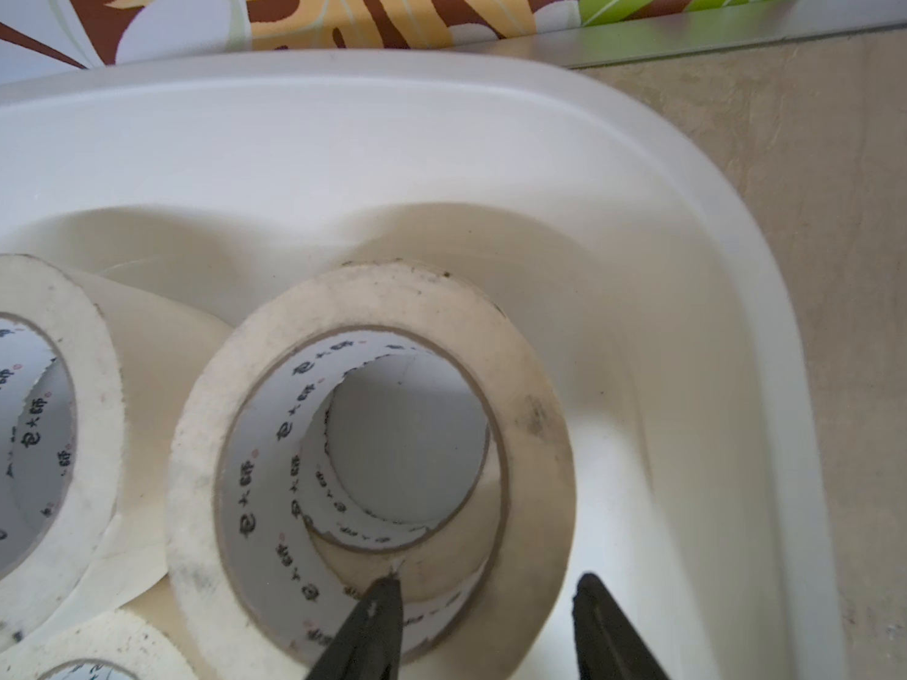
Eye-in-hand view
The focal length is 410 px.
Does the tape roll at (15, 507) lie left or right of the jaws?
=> left
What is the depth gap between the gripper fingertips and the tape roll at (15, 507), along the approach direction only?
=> 5.8 cm
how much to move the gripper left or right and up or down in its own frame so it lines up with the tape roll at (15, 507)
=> left: 18.6 cm, down: 3.1 cm
